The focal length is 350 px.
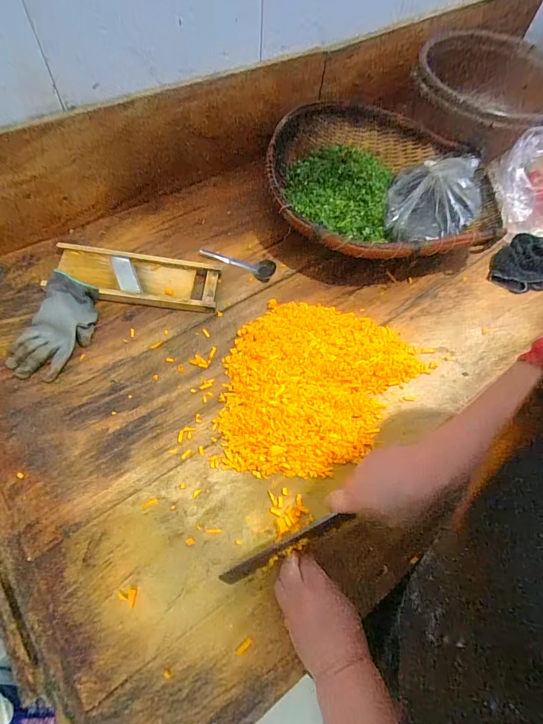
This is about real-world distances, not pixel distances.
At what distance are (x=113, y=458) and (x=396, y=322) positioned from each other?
0.536 m

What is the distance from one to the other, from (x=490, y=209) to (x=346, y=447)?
647 millimetres

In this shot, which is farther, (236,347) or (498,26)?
(498,26)

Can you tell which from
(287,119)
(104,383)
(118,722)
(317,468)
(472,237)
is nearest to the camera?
(118,722)

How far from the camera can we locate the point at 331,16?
0.964m

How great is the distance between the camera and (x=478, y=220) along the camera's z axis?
0.796m

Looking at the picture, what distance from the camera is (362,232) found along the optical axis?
2.541 feet

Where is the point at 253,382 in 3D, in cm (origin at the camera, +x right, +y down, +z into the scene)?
(-2.9, 3.4, 54.3)

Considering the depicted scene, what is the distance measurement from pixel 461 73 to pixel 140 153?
2.741 ft

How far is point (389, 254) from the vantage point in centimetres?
67.0

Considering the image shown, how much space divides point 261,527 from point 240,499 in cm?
4.6

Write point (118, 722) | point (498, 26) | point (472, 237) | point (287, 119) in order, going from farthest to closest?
point (498, 26) > point (287, 119) > point (472, 237) > point (118, 722)

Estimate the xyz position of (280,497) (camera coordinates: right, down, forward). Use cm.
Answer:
(1.2, 18.5, 47.1)

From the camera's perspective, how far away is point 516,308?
726 mm

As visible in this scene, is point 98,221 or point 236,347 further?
point 98,221

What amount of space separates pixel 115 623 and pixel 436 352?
24.17 inches

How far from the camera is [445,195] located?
2.596 ft

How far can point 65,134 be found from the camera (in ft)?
1.885

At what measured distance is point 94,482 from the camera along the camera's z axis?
1.486 ft

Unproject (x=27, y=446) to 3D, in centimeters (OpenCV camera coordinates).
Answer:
(-33.9, 11.9, 46.7)

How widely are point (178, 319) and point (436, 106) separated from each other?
78.4cm

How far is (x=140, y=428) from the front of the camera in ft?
1.687
